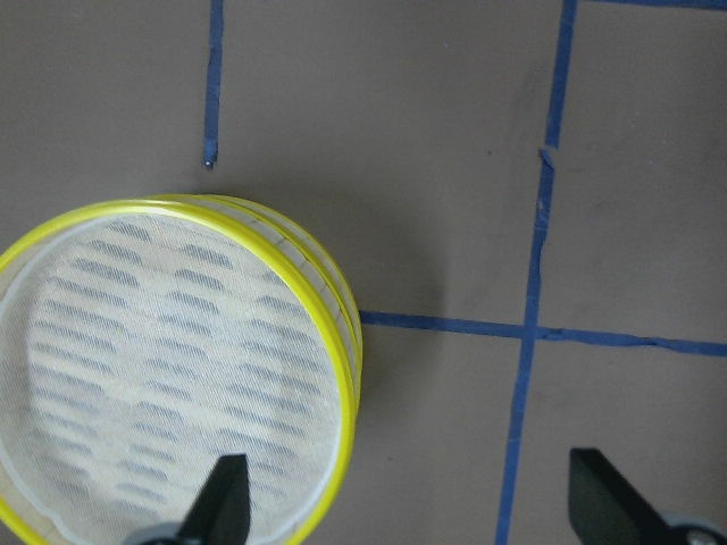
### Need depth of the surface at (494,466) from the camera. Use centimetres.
Somewhere near 40.6 cm.

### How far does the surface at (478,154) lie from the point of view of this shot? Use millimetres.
374 mm from the camera.

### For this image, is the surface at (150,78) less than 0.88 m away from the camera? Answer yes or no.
yes

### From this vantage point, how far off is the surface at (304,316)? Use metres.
Around 0.302 m.

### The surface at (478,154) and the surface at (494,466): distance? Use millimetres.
I get 235 mm.

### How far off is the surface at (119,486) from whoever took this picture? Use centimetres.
I'd estimate 32.2 cm.

